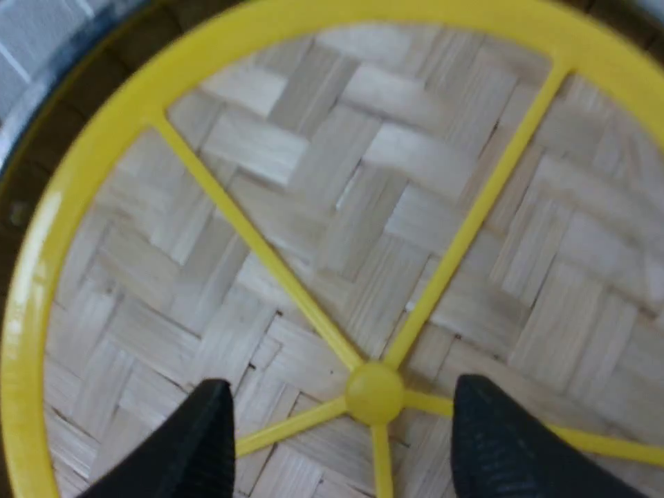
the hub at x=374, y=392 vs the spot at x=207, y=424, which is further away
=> the hub at x=374, y=392
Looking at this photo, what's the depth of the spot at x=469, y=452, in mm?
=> 105 mm
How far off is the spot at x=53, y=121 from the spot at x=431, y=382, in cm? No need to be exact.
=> 15 cm
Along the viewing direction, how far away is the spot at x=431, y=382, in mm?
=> 186 mm
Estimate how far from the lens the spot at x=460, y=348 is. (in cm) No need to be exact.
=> 19 cm
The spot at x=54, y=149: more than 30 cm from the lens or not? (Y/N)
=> N
